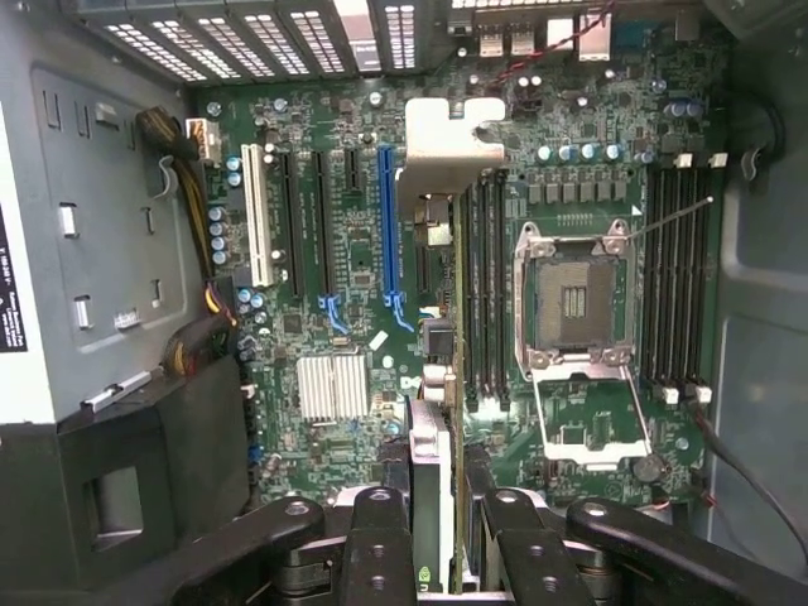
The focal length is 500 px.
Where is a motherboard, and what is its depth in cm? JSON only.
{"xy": [346, 278], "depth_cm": 32.0}
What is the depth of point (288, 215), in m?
0.309
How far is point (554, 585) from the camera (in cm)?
7.6
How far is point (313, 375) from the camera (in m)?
0.325
